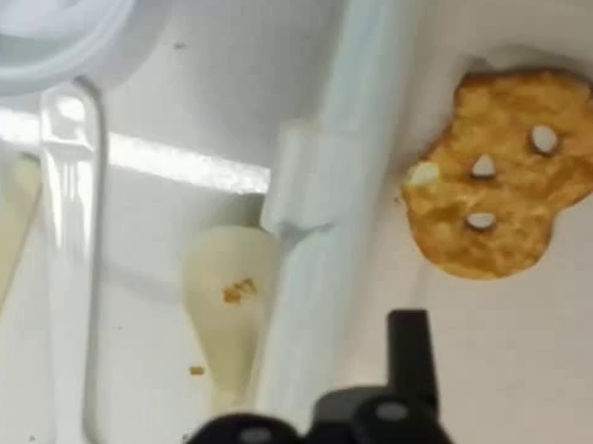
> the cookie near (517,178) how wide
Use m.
Around 0.039 m, I'd say.
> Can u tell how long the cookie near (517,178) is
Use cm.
Somewhere around 6.2 cm.
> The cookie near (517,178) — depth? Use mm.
It's roughly 233 mm from the lens.
